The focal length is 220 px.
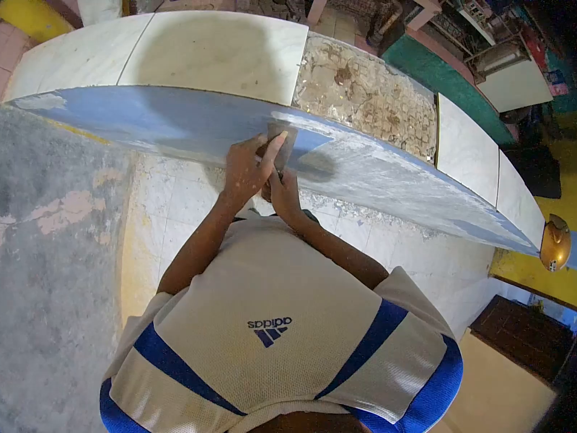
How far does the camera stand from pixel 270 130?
0.34m

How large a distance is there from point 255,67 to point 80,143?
3.343 feet

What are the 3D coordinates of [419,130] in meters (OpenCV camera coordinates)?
(0.257, -0.162, 0.350)

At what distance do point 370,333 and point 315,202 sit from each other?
4.683ft

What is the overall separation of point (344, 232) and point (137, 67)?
160.5 centimetres

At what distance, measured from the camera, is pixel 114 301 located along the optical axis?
128.0 cm

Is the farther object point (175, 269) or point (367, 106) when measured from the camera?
point (175, 269)

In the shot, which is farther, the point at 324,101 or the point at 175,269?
the point at 175,269

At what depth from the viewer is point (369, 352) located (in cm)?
16.5

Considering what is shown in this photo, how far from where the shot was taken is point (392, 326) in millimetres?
196

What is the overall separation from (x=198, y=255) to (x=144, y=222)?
1.37m

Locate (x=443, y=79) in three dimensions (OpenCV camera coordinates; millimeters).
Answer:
(1489, -1250, 1382)

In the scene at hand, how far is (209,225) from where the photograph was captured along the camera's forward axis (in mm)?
368

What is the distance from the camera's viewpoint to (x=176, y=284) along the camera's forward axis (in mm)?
352

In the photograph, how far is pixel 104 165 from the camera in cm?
93.6

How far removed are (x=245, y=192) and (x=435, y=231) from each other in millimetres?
2134

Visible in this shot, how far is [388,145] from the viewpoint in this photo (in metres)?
0.35

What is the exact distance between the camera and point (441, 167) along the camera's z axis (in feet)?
1.17

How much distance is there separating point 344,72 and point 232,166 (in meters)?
0.26

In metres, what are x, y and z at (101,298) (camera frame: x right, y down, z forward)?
(-1.280, 0.579, 1.047)
